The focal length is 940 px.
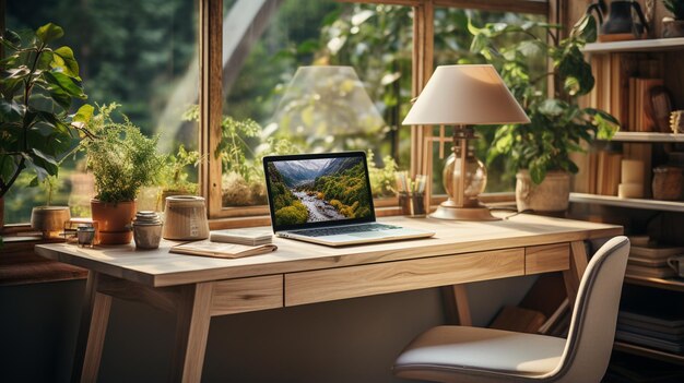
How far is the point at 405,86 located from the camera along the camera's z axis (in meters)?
3.92

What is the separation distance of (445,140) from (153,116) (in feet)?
3.56

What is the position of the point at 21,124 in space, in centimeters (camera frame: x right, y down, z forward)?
(-87, -18, 256)

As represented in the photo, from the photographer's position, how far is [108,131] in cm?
289

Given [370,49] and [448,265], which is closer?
[448,265]

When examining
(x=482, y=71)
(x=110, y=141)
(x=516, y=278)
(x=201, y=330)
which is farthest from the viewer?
(x=516, y=278)

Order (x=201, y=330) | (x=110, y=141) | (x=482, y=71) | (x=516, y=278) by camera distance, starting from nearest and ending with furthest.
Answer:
(x=201, y=330) → (x=110, y=141) → (x=482, y=71) → (x=516, y=278)

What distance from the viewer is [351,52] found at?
3795mm

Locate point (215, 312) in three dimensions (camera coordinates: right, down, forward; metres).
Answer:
(-0.33, 0.32, 2.49)

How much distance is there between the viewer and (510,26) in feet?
12.5

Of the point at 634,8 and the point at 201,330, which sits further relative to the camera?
the point at 634,8

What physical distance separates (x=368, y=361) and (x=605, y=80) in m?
1.56

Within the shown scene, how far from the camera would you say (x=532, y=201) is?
390 cm

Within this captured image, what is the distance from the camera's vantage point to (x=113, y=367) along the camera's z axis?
120 inches

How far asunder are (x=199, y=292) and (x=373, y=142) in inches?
61.5

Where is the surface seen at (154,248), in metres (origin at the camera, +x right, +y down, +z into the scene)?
(-0.56, 0.17, 2.79)

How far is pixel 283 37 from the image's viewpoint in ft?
11.7

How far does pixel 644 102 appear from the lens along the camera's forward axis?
385cm

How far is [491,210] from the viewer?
3.92 m

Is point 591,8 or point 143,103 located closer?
point 143,103

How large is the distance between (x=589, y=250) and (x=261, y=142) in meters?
1.46

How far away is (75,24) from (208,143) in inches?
23.9

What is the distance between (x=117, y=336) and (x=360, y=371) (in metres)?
1.01
